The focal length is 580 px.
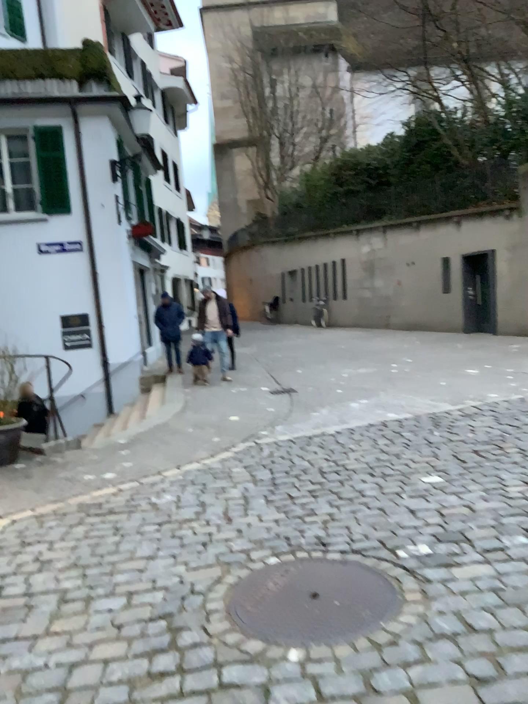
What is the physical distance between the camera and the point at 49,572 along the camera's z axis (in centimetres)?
302

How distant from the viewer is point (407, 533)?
3.09 metres

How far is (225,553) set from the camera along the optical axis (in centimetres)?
300

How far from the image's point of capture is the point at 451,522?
3.18 metres

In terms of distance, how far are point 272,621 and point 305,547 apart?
73 centimetres

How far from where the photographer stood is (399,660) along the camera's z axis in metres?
1.98

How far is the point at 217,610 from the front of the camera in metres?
2.42

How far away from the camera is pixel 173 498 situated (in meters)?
4.08

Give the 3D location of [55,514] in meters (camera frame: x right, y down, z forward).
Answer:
(-1.40, 1.15, 3.93)

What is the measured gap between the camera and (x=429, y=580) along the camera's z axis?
2.54 meters

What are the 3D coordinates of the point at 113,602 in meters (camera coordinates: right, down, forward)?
(-0.67, 1.16, 2.61)

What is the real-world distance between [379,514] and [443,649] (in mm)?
1402

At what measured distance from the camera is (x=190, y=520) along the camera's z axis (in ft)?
11.7

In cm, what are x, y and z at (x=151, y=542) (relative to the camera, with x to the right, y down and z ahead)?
(-63, 111, 326)
